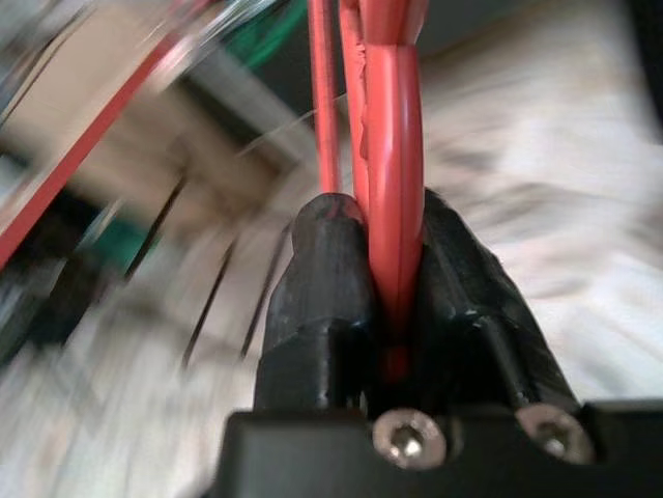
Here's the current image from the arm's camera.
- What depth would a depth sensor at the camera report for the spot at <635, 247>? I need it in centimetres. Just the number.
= 80.7
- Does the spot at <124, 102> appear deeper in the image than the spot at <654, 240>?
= no
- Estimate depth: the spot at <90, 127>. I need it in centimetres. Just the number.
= 62.5
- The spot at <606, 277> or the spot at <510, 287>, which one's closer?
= spot at <510, 287>
